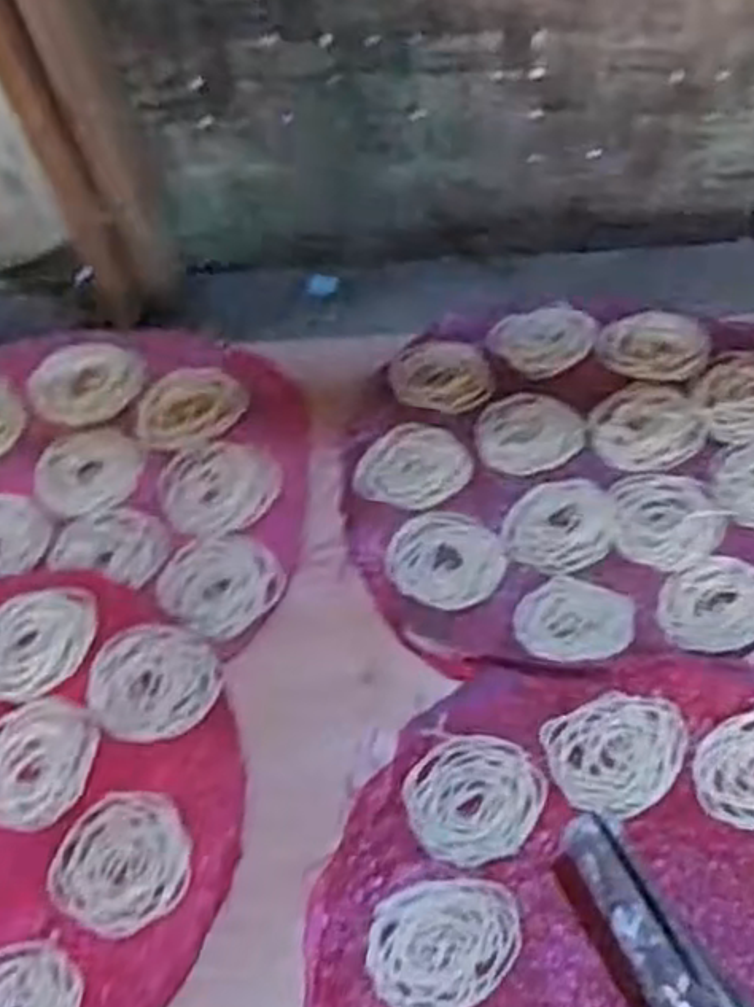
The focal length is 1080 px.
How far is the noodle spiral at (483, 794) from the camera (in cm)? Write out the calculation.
Edges: (401, 797), (547, 797)
Real span ≈ 8.7 cm
Apparent span = 547 - 401 = 146 px
Depth = focal length · real span / apparent span = 1080 · 8.7 / 146 = 64.4 cm
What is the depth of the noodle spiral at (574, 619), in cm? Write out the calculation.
Edges: (512, 619), (635, 619)
Real span ≈ 8.0 cm
Apparent span = 635 - 512 = 123 px
Depth = focal length · real span / apparent span = 1080 · 8.0 / 123 = 70.2 cm
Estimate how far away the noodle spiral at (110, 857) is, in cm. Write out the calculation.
Edges: (119, 793), (119, 940)
Real span ≈ 8.6 cm
Apparent span = 940 - 793 = 147 px
Depth = focal length · real span / apparent span = 1080 · 8.6 / 147 = 63.2 cm
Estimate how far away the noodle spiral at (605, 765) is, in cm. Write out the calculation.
Edges: (540, 744), (688, 744)
Real span ≈ 9.0 cm
Apparent span = 688 - 540 = 148 px
Depth = focal length · real span / apparent span = 1080 · 9.0 / 148 = 65.7 cm
